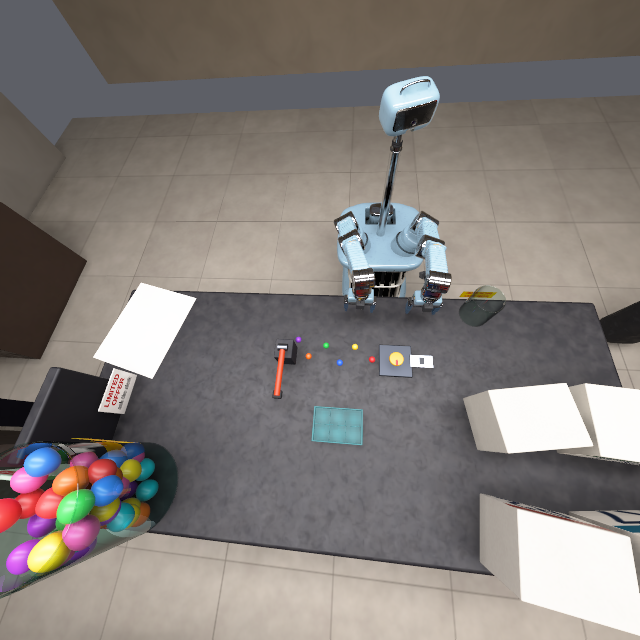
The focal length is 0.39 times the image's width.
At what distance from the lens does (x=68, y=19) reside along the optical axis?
301.7cm

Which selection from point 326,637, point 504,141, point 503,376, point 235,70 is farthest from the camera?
point 235,70

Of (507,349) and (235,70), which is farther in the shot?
(235,70)

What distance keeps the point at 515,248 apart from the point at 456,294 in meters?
0.646

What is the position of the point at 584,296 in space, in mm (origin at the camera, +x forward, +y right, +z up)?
(1950, 1881, 167)

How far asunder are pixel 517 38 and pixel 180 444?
4.705 metres

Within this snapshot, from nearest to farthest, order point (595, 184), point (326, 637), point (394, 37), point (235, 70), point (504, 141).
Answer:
1. point (326, 637)
2. point (595, 184)
3. point (504, 141)
4. point (394, 37)
5. point (235, 70)

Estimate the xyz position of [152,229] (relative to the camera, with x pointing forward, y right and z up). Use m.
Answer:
(2.524, -1.542, 0.833)

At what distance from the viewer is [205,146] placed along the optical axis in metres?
2.927

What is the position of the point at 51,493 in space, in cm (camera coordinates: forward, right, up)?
(69.9, -68.5, -44.2)

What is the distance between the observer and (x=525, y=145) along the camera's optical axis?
101.00 inches

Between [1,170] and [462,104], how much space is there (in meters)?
4.482

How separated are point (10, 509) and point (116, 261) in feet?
7.371

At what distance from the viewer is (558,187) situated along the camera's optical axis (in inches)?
92.30

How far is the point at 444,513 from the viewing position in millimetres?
907

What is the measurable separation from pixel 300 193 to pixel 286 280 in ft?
3.072

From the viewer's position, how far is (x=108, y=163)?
2944mm

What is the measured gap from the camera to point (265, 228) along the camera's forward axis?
2423mm

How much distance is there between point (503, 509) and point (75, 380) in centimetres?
139.1

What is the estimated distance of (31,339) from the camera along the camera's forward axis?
203.0 cm

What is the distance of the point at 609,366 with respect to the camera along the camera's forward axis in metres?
1.044

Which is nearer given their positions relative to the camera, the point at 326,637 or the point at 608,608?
the point at 608,608

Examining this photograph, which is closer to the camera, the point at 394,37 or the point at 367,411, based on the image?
the point at 367,411
